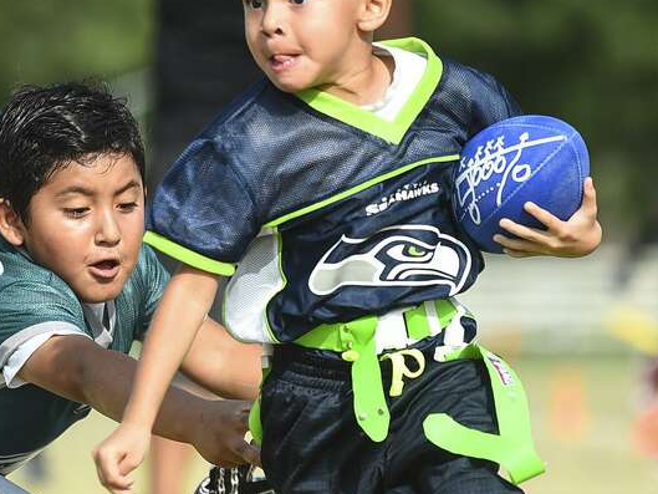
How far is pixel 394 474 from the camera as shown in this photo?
24.5ft

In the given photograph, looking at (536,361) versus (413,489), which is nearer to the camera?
(413,489)

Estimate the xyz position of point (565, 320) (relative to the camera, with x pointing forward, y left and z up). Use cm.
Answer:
(5809, -360, -112)

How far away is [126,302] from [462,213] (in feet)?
3.19

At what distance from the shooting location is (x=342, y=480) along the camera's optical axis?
24.9 ft

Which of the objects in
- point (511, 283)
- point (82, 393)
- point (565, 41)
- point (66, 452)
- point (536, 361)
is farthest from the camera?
point (565, 41)

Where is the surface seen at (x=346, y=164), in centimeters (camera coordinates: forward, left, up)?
(767, -3, 17)

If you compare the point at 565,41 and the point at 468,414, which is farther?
the point at 565,41

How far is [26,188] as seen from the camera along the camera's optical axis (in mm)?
7913

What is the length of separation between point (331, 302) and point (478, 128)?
0.58m

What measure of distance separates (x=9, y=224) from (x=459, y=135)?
3.22 feet

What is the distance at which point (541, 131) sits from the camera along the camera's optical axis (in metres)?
7.58

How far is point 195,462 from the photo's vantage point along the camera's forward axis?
76.9 feet

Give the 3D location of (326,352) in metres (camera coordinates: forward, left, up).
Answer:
(7.71, 0.00, -0.21)

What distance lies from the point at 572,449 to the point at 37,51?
44635 millimetres

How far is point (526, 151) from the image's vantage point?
7.48 metres

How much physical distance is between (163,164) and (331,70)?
8636mm

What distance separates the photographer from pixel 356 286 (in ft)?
25.1

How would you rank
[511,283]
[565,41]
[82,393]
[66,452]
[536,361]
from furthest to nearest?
[565,41] > [511,283] > [536,361] > [66,452] > [82,393]

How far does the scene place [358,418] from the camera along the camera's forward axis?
744cm

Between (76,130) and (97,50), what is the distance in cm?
6459

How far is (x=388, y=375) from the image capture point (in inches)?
299

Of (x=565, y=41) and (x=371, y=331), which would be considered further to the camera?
(x=565, y=41)
